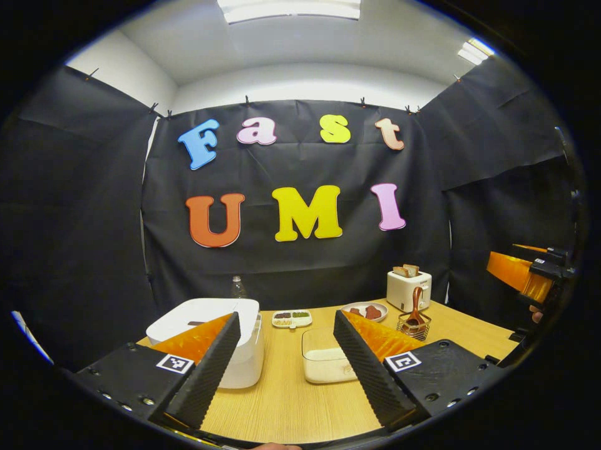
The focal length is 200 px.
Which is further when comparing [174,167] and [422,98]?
[422,98]

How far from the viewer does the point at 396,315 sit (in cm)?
60.3

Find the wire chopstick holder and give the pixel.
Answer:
(411, 330)

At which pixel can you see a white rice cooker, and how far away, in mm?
(250, 354), 281 mm

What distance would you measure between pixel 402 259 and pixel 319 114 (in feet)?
3.518

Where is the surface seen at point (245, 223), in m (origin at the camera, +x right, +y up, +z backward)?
(-0.262, 0.009, -0.922)

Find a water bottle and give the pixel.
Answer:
[237,287]

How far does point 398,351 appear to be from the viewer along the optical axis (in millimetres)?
73

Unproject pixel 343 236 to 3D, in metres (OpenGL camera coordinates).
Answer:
(0.214, -0.065, -0.980)

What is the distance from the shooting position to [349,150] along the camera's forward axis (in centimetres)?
103.7

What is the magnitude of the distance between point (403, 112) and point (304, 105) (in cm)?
71.0

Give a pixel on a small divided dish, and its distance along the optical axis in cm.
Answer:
[290,319], 69.3 cm

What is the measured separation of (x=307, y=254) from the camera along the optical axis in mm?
951

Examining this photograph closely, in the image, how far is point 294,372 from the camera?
35.9 cm

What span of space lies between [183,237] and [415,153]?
4.628 feet

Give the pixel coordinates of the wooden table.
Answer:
(281,400)

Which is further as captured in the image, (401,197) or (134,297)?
(401,197)

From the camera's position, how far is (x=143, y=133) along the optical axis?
0.753 metres

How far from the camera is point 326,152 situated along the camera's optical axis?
3.334ft

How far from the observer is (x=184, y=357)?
0.208 ft

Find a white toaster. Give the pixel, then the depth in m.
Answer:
(407, 289), 0.607 m

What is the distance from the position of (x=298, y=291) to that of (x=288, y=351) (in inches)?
17.89

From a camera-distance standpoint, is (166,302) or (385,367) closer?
(385,367)
